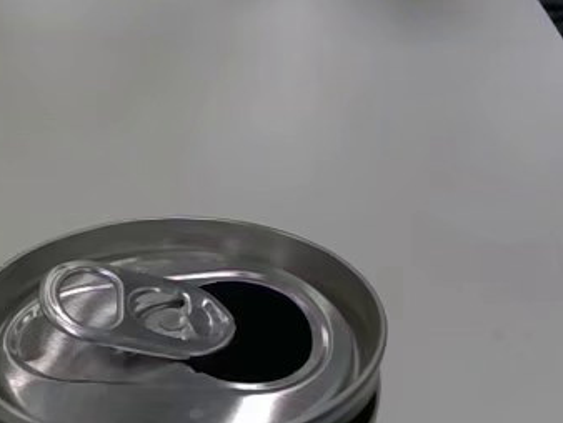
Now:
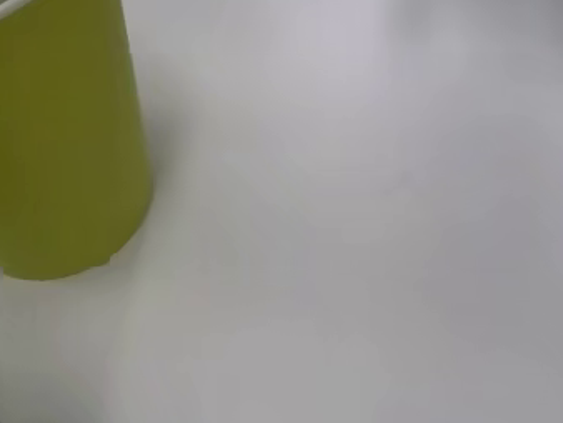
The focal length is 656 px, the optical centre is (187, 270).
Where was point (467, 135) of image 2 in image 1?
[282, 65]
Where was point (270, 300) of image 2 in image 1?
out of view
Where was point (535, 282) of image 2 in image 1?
[331, 183]
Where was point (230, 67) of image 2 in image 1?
out of view
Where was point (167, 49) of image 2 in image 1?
out of view
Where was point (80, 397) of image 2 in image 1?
out of view
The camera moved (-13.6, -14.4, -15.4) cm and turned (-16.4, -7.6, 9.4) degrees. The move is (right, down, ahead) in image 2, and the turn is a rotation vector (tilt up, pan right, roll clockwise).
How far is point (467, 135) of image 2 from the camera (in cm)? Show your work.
Match in image 1: (282, 65)
Lens distortion: small
With the camera's turn undone = (282, 65) rotated by (16.4, 7.6, -9.4) degrees = (336, -202)
Disparity in y = -202 - 135 = -337 px
Pixels from centre = -202 - 270 = -472 px
Depth = (focal length · move down - pixels from centre · move ahead) / disparity = (656 · (-14.4) - (-472) · (-15.4)) / (-337) = (-9446.4 - 7268.8) / (-337) = -16715.2 / (-337) = 49.6 cm
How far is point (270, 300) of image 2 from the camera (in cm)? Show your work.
Match in image 1: out of view, so can't triangulate
Estimated depth ≈ 45.0 cm
